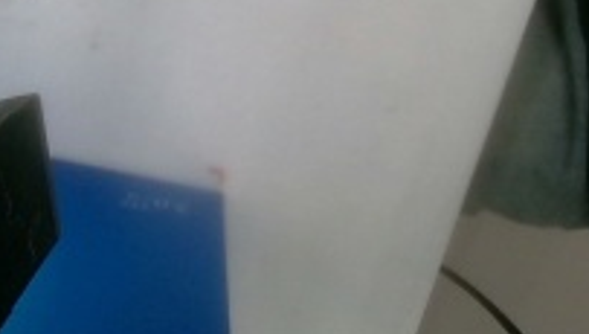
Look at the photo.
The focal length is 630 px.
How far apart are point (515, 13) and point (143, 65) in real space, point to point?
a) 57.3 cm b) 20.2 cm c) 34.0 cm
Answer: b
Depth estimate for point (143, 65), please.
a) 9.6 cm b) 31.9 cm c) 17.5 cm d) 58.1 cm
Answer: b
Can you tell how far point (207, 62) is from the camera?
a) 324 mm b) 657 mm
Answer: a
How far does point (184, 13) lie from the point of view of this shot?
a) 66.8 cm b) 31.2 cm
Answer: b
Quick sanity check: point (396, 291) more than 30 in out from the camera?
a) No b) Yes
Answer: a
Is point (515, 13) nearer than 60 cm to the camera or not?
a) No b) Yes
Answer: b
